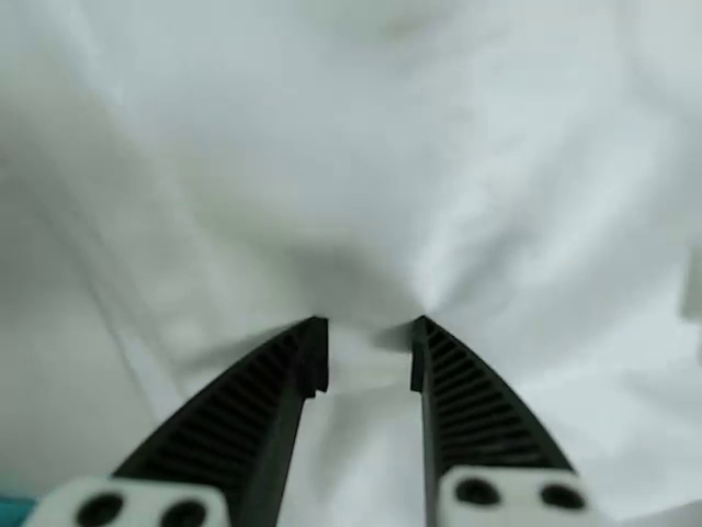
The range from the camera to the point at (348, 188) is 120 millimetres.
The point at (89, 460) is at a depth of 145 millimetres.
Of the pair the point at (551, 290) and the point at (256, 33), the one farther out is the point at (551, 290).
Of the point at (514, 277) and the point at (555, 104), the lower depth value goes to the point at (555, 104).
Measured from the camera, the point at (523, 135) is 116 millimetres away.
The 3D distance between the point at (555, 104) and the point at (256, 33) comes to 67 millimetres.
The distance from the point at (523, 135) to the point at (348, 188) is 43 millimetres.
